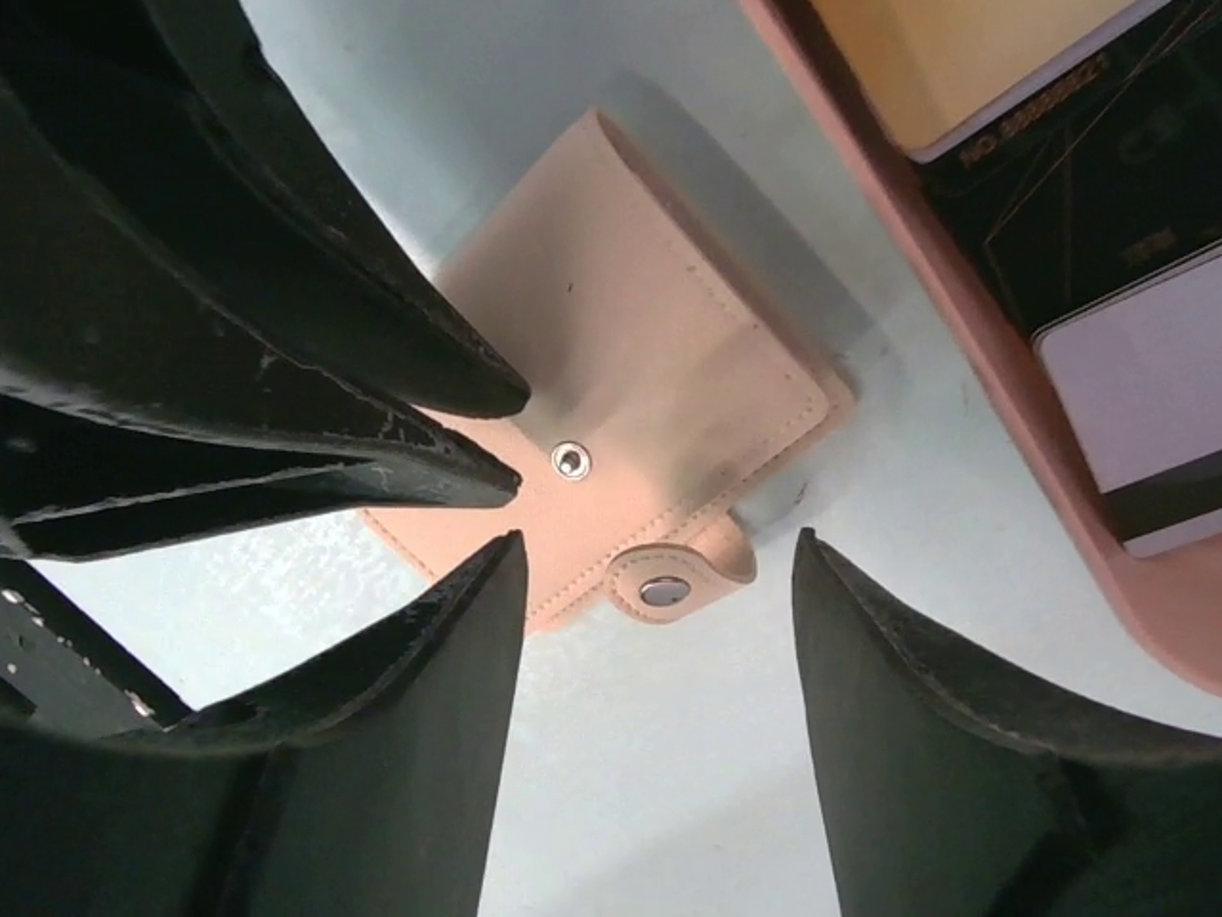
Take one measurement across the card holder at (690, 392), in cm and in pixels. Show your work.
True size ≈ 9.0 cm
Edge pixels: (437, 276), (752, 559)
Size in pixels = √((752 − 437)² + (559 − 276)²) = 423 px
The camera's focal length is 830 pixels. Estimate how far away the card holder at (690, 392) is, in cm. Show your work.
Depth = focal length × true size / size in pixels = 830 × 9.0 / 423 = 17.7 cm
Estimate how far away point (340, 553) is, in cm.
22.5
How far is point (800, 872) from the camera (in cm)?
23.7
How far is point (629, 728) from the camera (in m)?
0.23
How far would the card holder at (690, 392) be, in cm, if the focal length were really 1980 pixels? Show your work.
Depth = focal length × true size / size in pixels = 1980 × 9.0 / 423 = 42.1 cm
